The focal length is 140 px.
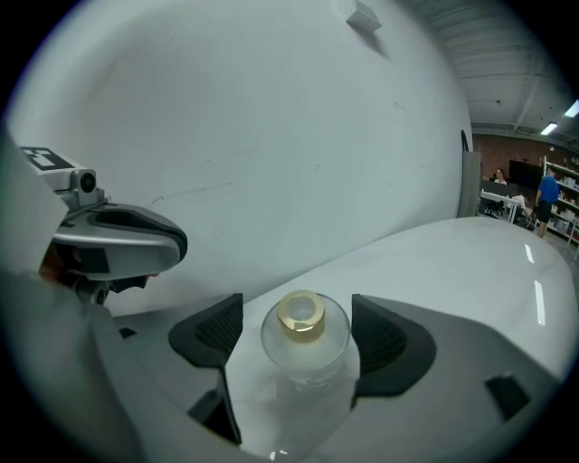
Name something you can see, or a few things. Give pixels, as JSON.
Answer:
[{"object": "small bottle", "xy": [306, 340]}]

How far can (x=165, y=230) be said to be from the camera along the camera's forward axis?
0.090m

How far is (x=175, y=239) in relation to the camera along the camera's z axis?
93 mm
